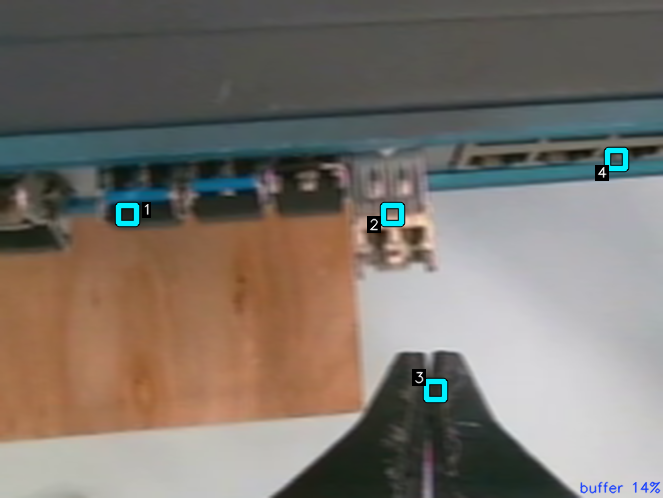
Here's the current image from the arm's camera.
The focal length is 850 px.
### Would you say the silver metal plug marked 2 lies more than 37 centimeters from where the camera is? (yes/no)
no

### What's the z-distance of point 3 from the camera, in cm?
12.2 centimeters

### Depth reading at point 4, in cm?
17.0 centimeters

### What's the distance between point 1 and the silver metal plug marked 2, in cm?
4.6 centimeters

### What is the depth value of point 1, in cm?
15.2 centimeters

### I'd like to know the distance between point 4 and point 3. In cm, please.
7.6 centimeters

